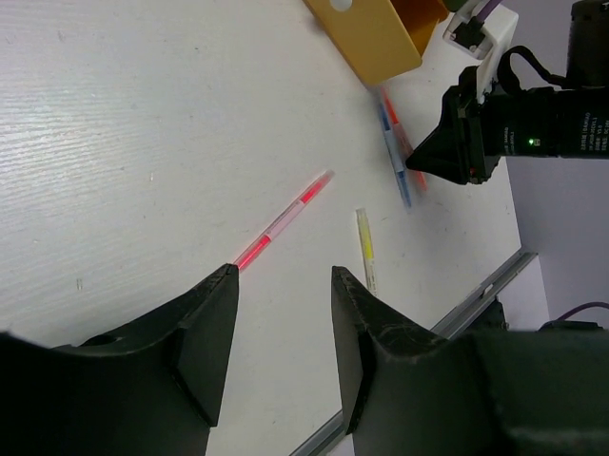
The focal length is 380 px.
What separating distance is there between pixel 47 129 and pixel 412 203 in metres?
0.368

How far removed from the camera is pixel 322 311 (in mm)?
349

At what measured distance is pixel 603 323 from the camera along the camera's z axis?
25.61 inches

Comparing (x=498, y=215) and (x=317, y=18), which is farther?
(x=498, y=215)

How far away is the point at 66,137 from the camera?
22.5 cm

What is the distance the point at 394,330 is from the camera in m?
0.083

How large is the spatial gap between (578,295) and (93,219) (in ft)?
2.543

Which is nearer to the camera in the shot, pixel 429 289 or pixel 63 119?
pixel 63 119

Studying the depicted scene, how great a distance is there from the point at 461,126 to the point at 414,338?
1.061 ft

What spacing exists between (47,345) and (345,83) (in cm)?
33.9

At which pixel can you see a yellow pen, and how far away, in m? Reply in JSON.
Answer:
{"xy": [365, 249], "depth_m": 0.387}

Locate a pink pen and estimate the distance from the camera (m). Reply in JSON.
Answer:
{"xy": [283, 220], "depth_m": 0.325}

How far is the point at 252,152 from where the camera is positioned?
30.9 cm

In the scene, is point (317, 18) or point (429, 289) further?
point (429, 289)

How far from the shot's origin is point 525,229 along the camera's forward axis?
0.687m

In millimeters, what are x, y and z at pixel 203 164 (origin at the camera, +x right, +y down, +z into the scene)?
(-71, -50, 281)

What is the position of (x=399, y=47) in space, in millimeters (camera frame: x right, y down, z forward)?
(95, -172, 347)

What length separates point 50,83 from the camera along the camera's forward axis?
8.70 inches

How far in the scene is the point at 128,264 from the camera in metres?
0.244
